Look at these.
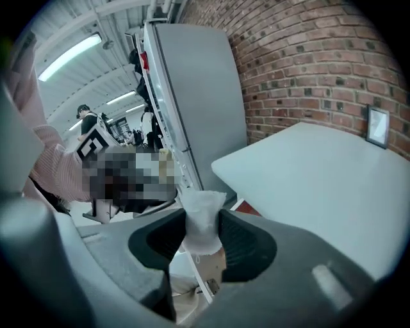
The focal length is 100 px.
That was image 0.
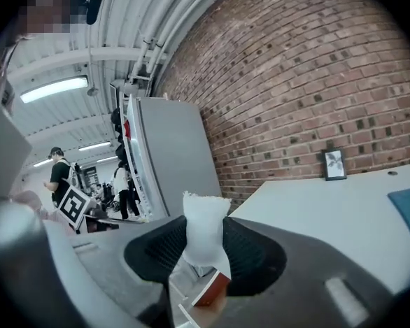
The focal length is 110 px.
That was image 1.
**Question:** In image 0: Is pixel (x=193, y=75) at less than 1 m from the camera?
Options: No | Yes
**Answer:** Yes

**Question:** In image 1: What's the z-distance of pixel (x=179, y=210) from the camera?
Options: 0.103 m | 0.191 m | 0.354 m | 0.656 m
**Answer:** 0.656 m

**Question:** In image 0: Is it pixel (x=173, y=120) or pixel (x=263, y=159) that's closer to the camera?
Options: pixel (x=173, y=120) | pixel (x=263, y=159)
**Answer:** pixel (x=263, y=159)

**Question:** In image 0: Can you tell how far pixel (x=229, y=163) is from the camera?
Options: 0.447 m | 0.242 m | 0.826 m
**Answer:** 0.242 m

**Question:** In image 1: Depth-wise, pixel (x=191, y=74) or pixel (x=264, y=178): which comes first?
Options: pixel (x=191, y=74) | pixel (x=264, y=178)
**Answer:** pixel (x=264, y=178)

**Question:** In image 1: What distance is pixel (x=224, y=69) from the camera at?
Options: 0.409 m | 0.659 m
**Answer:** 0.659 m

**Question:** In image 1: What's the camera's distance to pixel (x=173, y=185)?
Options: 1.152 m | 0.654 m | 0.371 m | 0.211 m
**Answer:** 0.654 m

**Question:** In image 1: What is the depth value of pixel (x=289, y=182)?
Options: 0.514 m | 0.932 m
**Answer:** 0.514 m

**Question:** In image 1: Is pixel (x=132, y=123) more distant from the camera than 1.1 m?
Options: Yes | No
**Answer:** No

